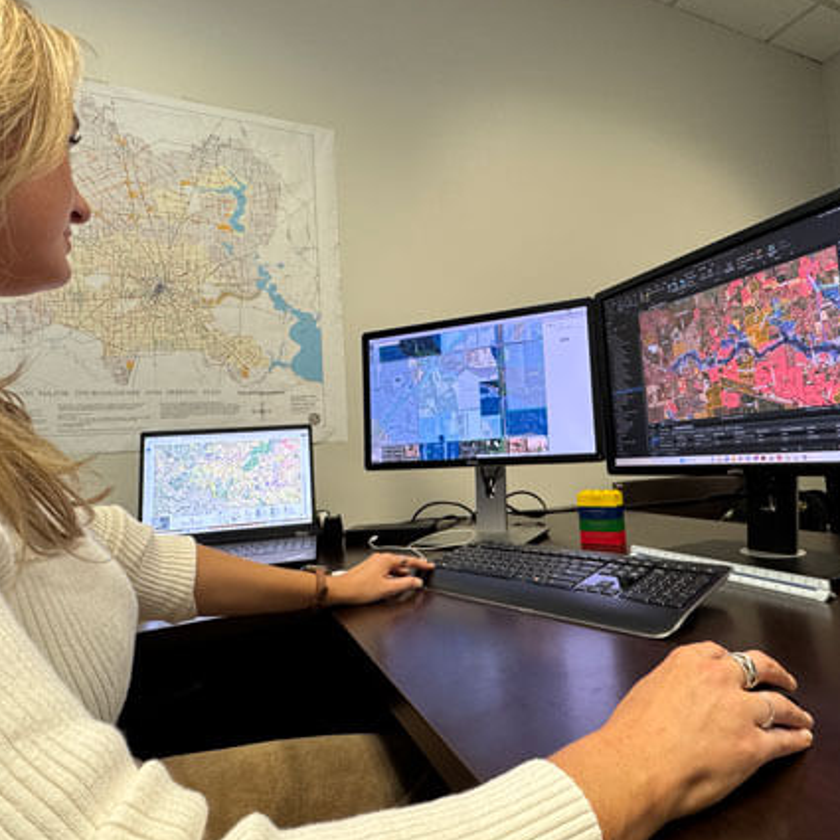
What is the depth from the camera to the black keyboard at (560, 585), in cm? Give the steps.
Edges: (430, 571), (704, 602)
True span across the view ≈ 35.3 cm
Span in pixels = sqrt((704 - 430)^2 + (602 - 571)^2) = 276 px
Focal length ≈ 570 px
Distance from the camera = focal length * true span / span in pixels = 570 * 35.3 / 276 = 72.9 cm
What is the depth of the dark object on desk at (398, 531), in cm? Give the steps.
Edges: (344, 539), (439, 528)
True span across the view ≈ 23.4 cm
Span in pixels = sqrt((439 - 344)^2 + (539 - 528)^2) = 96 px
Distance from the camera = focal length * true span / span in pixels = 570 * 23.4 / 96 = 138.9 cm
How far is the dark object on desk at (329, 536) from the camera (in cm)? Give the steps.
Edges: (331, 513), (330, 561)
True span across the view ≈ 11.7 cm
Span in pixels = sqrt((331 - 330)^2 + (561 - 513)^2) = 48 px
Distance from the camera = focal length * true span / span in pixels = 570 * 11.7 / 48 = 138.9 cm
